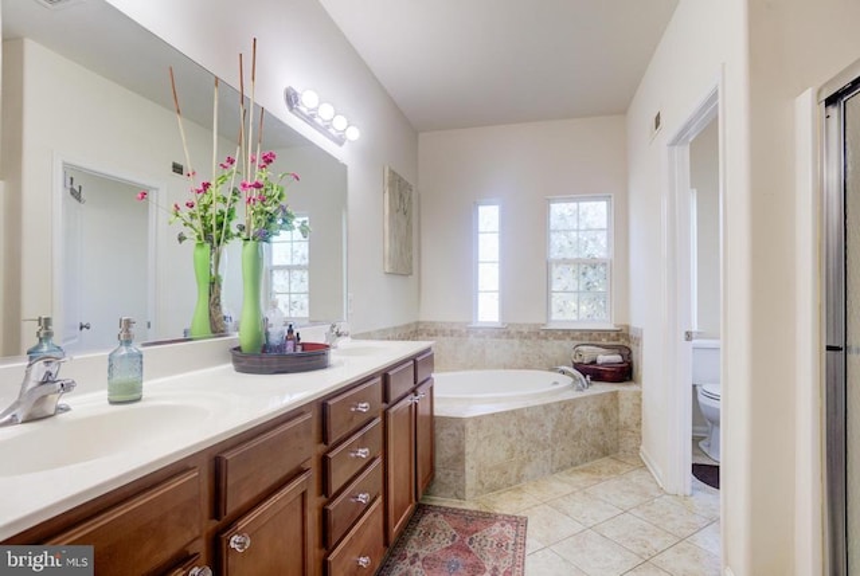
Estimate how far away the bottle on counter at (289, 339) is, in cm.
165.5
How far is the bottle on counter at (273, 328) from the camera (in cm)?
162.8
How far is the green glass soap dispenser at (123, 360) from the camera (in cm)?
103.8
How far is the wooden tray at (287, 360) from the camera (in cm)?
142.5
